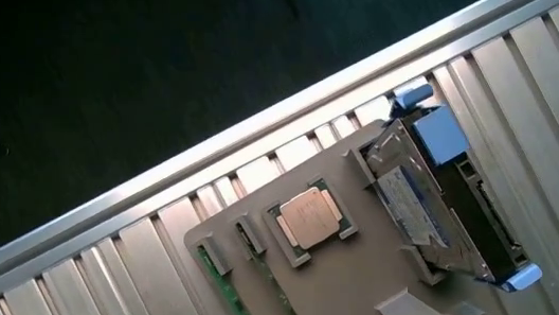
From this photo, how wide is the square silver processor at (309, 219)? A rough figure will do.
It measures about 5 centimetres.

